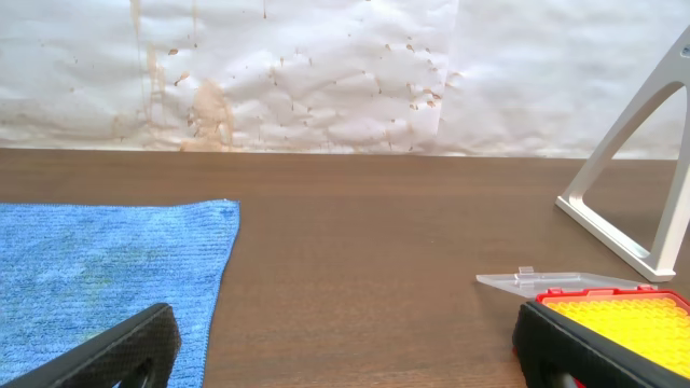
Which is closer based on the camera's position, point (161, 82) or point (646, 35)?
point (161, 82)

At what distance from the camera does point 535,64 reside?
590 mm

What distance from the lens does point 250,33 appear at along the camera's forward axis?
0.521 meters

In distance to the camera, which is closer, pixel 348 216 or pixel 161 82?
pixel 348 216

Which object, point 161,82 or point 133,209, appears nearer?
point 133,209

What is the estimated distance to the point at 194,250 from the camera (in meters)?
0.362

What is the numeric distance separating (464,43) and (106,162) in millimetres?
593

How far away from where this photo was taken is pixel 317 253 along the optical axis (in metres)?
0.379

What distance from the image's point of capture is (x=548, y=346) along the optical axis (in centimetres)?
7.7

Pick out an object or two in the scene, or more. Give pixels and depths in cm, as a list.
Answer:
- tip box [624, 317]: 26.8 cm
- white wall [322, 74]: 55.8 cm

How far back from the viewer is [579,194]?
0.490 meters

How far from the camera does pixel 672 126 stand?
675 millimetres

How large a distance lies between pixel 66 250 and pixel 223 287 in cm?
17.1

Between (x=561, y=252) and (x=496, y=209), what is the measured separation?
0.100 m

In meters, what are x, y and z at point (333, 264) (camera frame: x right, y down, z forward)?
(-0.004, 0.072, 0.366)

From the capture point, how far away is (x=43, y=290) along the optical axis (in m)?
0.302

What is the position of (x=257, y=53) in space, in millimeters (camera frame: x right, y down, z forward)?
(-122, -217, 533)

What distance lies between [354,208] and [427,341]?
21.0 centimetres
